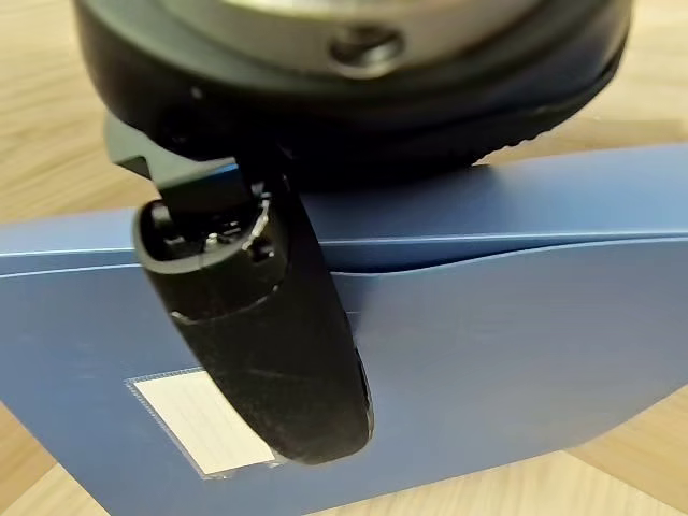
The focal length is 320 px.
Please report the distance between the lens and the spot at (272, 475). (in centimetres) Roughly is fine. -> 15 cm
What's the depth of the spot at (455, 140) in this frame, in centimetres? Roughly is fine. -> 6 cm
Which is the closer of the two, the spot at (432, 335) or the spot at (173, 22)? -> the spot at (173, 22)
